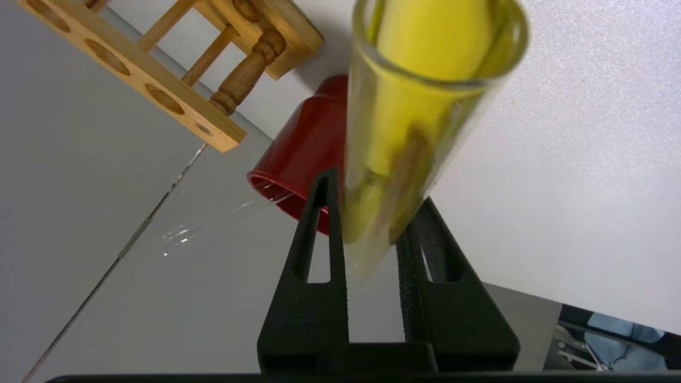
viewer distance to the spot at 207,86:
36.9 centimetres
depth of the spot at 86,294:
32.8 centimetres
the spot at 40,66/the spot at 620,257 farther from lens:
The spot at 40,66
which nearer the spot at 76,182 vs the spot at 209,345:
The spot at 76,182
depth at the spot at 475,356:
6.5 centimetres
